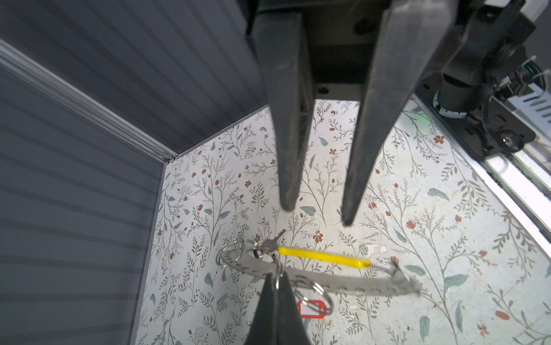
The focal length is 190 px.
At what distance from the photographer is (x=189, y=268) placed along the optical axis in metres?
0.443

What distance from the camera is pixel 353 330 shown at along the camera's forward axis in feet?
0.885

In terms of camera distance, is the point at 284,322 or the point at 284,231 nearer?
the point at 284,322

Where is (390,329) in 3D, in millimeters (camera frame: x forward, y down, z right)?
(253, 192, 151)

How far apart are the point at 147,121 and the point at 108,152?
13.9 centimetres

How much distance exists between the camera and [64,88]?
0.489 meters

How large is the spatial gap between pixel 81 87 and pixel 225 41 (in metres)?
0.403

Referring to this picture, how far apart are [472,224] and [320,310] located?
0.239 meters

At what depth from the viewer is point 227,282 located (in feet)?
1.266

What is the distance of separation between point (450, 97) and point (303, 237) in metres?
0.315

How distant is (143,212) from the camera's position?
1.952 feet

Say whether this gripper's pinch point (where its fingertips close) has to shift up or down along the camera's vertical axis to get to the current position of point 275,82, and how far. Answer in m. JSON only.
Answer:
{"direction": "up", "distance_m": 0.086}

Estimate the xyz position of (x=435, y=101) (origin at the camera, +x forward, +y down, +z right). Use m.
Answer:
(0.333, -0.114, 0.276)

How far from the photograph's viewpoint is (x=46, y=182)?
1.382ft

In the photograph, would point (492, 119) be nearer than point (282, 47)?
No

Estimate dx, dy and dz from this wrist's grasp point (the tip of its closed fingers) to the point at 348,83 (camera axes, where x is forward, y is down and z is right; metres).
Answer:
(0.018, -0.099, 0.043)

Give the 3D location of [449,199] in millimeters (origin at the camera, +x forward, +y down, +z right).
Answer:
(282, 37, 254)

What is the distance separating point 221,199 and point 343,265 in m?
0.316

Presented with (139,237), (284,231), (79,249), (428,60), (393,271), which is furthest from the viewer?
(139,237)

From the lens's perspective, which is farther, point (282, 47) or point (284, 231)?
point (284, 231)

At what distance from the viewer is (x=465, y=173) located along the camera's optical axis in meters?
0.287

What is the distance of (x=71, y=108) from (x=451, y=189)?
858 mm

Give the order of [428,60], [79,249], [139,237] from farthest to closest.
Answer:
[139,237]
[79,249]
[428,60]

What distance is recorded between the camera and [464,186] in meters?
0.281

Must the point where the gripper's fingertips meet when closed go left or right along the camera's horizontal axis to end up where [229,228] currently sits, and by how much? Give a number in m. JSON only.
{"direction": "left", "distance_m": 0.104}

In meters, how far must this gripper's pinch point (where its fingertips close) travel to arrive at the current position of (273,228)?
0.302

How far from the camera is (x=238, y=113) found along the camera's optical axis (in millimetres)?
650
